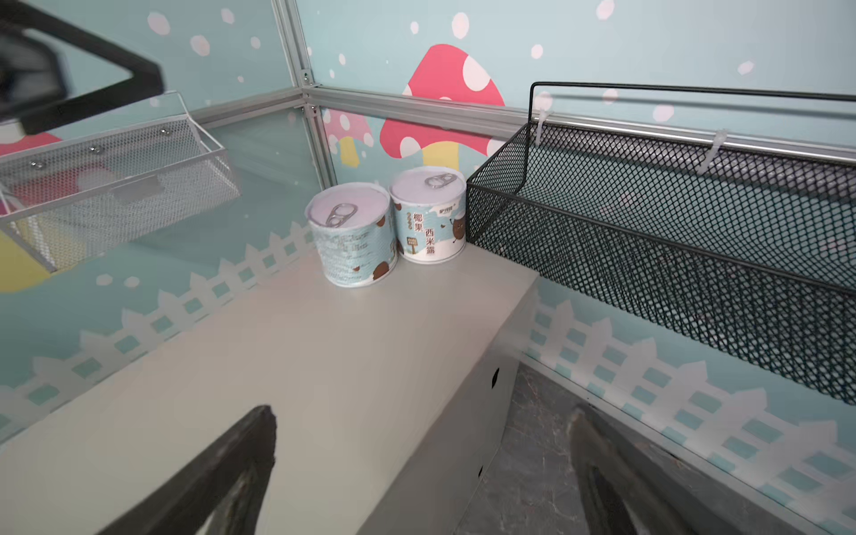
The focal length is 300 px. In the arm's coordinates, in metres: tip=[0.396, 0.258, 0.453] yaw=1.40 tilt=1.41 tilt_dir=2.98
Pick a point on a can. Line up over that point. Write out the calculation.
Can: pixel (349, 212)
Spot straight below the gripper: (426, 524)
Gap right in the picture: about -0.060 m
Gap up in the picture: about 0.183 m
Picture right, in the arm's axes = (cos(yaw), sin(yaw)) = (cos(1.40), sin(1.40)) = (0.170, 0.985)
Picture up, in the arm's axes = (-sin(yaw), cos(yaw)) = (-0.985, 0.170)
Move = gap right * picture right + gap up * picture up = -0.060 * (0.170, 0.985) + 0.183 * (-0.985, 0.170) = (-0.190, -0.028) m
New position = tip + move = (0.396, 0.258) + (-0.190, -0.028) = (0.206, 0.230) m
Length of the move = sqrt((-0.190)^2 + (-0.028)^2) = 0.192 m
Lined up before moving (within 0.02 m)? 0.192 >= 0.02, so no
